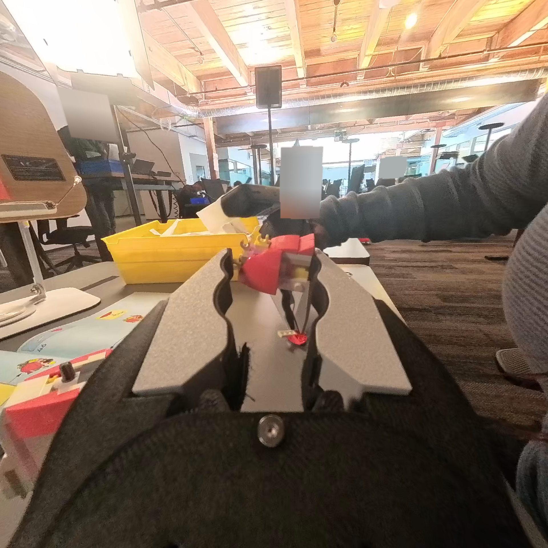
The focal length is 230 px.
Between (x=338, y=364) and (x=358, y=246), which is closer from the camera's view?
(x=338, y=364)

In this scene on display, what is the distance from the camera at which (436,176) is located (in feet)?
1.133

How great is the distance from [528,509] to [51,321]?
22.65 inches

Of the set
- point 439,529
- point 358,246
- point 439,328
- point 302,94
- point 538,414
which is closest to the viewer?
point 439,529

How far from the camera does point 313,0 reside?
3.333 metres

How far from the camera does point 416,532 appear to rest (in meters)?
0.038

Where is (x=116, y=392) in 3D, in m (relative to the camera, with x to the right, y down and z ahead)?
(-0.042, 0.031, 0.061)

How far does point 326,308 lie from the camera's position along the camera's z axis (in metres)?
0.093

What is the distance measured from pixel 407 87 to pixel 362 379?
255.52 inches

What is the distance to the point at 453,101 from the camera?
4.852 m

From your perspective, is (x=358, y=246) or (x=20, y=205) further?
(x=358, y=246)

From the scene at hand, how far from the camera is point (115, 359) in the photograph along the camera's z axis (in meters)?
0.069

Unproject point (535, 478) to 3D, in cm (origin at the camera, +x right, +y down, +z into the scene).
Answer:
(22.5, 17.7, 19.8)

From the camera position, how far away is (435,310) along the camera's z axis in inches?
63.29

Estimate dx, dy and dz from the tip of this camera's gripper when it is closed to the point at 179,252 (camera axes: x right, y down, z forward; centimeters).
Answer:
(-18.3, -2.7, 29.4)

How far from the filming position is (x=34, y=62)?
341.2 centimetres

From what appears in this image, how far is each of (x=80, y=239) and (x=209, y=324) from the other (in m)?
3.536

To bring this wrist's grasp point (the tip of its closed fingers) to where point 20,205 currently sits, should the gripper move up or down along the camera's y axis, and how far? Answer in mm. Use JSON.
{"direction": "up", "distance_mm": 86}

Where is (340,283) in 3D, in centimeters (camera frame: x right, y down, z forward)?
(3.0, 0.4, 10.2)

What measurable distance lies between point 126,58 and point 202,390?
3.200ft

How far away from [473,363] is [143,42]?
1752 millimetres

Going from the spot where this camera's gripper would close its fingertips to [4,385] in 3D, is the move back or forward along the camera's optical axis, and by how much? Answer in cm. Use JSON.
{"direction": "forward", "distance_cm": 4.5}

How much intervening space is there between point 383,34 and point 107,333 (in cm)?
624.6

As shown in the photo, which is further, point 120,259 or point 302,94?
point 302,94

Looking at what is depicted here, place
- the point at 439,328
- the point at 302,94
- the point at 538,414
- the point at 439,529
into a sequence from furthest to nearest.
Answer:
the point at 302,94 → the point at 439,328 → the point at 538,414 → the point at 439,529

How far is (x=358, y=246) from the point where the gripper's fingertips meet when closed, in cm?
58.9

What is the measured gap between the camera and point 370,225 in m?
0.363
